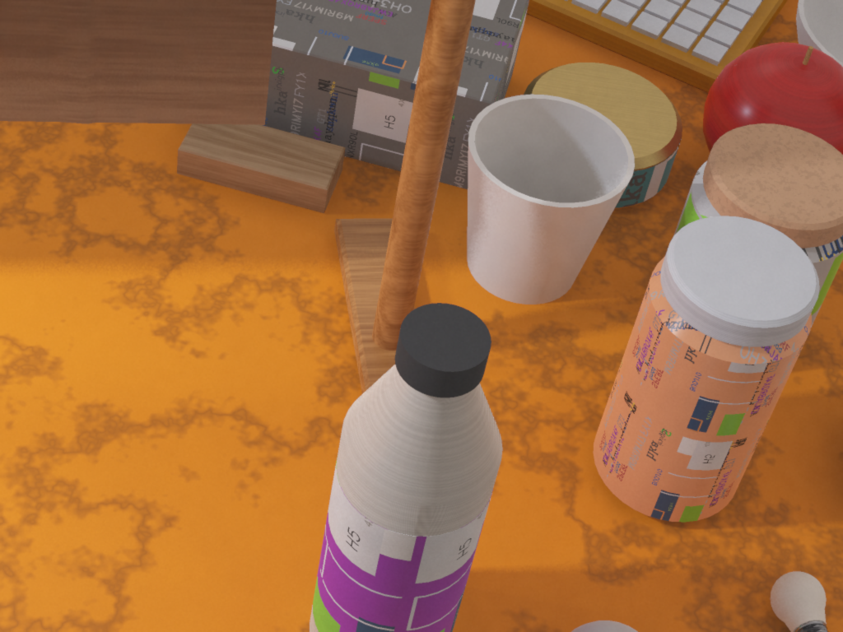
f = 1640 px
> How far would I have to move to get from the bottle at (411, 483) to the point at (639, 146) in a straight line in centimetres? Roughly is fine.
34 cm
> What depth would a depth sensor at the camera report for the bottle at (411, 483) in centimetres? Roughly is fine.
55 cm
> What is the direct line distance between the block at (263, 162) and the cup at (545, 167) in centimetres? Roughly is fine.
14 cm
